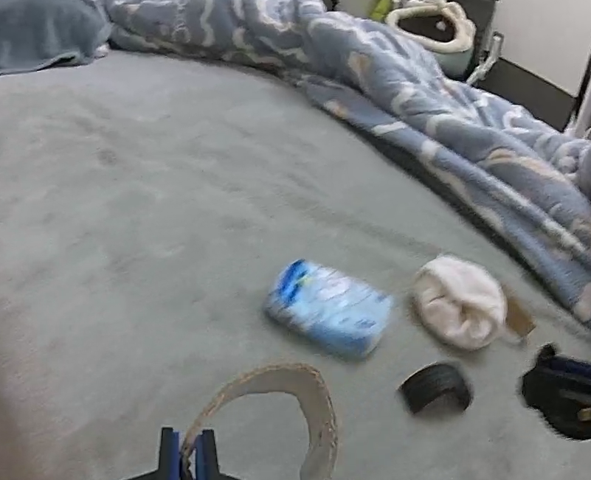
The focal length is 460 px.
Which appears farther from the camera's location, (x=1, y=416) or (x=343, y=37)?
(x=343, y=37)

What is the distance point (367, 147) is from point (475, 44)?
65.87 inches

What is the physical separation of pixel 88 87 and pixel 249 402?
60.7 centimetres

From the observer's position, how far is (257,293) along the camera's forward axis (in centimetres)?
30.1

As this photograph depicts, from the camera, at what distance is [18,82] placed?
63.1 cm

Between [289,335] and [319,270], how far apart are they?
0.057 m

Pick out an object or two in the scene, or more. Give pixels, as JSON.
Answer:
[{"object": "brown cardboard tape ring", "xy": [283, 430]}]

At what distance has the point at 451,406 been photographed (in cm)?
25.9

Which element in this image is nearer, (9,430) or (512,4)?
(9,430)

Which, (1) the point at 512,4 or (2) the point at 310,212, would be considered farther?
(1) the point at 512,4

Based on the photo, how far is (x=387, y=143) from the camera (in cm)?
64.0

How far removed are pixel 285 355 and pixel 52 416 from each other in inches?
5.37

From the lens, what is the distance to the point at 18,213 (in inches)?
13.06

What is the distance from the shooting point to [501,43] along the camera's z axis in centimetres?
185.4

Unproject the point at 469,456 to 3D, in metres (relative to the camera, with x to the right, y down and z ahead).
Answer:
(0.108, 0.116, 0.229)

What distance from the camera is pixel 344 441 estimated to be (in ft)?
0.713

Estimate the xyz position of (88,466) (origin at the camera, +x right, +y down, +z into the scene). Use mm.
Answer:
(-97, 108, 181)

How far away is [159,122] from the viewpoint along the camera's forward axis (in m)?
0.544
